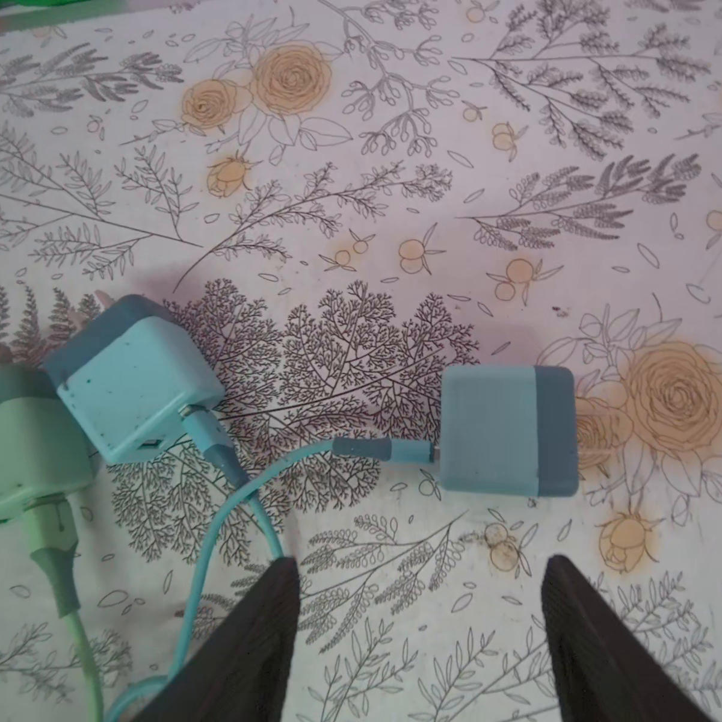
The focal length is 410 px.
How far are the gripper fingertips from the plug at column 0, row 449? About 6.0 inches.
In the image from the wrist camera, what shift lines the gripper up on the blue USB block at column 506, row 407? 1.2 inches to the right, then 0.4 inches up.
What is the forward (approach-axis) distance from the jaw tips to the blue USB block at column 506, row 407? About 2.1 inches.
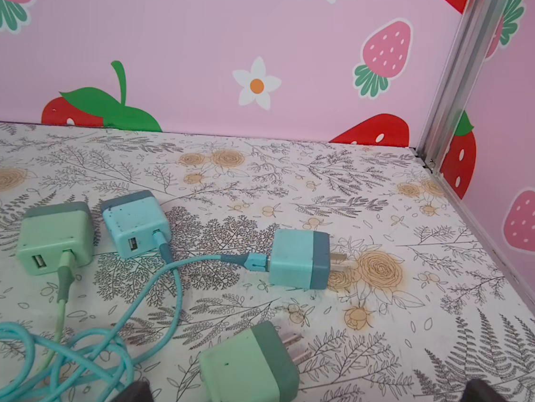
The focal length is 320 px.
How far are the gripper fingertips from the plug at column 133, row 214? About 8.4 inches.
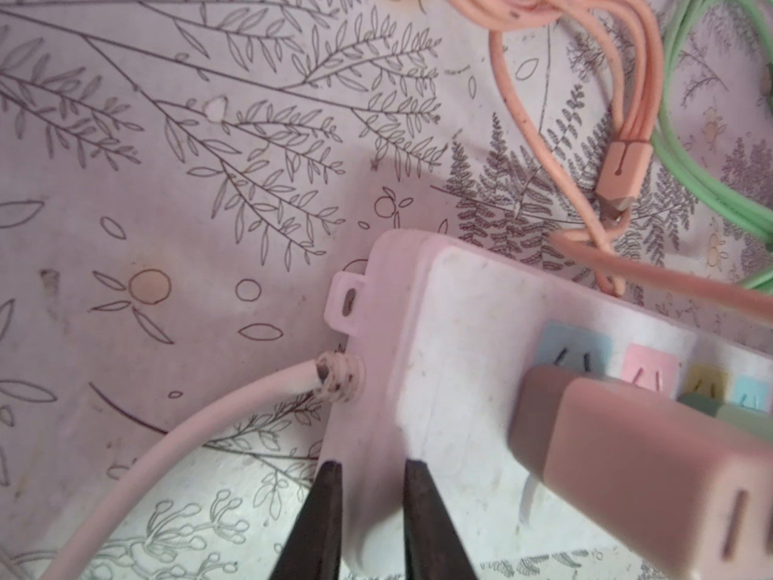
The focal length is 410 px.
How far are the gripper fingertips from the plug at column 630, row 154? About 5.8 inches.
